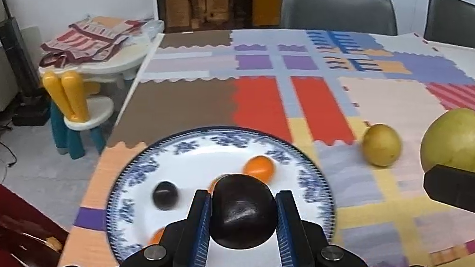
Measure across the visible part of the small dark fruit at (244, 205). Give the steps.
Actual size ~ 2.8 cm
Endpoints: (241, 249), (247, 176)
Size in pixels = sqrt((247 - 241)**2 + (249 - 176)**2) = 73 px
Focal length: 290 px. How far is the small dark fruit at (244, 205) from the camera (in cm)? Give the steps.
Distance from the camera = focal length * actual size / size in pixels = 290 * 2.8 / 73 = 11.1 cm
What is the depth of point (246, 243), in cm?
10.2
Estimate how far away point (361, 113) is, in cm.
40.5
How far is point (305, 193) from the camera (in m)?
0.276
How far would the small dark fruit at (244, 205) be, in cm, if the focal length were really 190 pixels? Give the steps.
Distance from the camera = focal length * actual size / size in pixels = 190 * 2.8 / 73 = 7.3 cm
